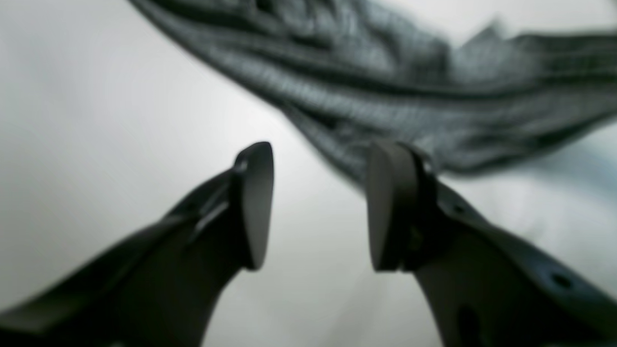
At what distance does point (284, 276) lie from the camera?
0.638ft

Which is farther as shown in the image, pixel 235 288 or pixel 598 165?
pixel 598 165

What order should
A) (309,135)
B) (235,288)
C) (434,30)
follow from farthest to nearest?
(434,30) > (309,135) > (235,288)

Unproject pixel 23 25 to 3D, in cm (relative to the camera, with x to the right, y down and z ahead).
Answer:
(-21.7, -11.4, 24.3)

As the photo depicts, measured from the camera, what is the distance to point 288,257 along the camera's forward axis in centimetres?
20.0

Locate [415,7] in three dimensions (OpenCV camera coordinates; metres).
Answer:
(0.125, -0.194, 0.354)

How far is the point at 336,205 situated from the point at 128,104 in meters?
0.169

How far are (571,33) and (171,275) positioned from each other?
554mm

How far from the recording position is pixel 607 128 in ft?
1.068

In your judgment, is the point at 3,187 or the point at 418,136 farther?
the point at 418,136

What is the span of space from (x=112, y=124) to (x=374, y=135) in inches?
7.81

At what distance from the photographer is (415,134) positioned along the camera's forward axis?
10.67 inches

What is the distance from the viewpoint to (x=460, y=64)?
32.3 centimetres

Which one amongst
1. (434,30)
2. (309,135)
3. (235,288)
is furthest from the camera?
(434,30)

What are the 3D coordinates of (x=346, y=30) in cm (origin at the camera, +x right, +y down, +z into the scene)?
(3.9, -14.6, 31.2)

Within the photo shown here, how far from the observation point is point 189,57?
0.857 feet

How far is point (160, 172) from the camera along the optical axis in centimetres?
21.2

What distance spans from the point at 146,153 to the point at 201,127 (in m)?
0.041

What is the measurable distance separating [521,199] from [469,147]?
2.57 inches

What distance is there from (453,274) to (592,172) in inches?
13.17

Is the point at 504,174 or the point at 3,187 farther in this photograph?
the point at 504,174

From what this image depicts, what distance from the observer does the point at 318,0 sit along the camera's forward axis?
1.063ft

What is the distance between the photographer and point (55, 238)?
0.183m
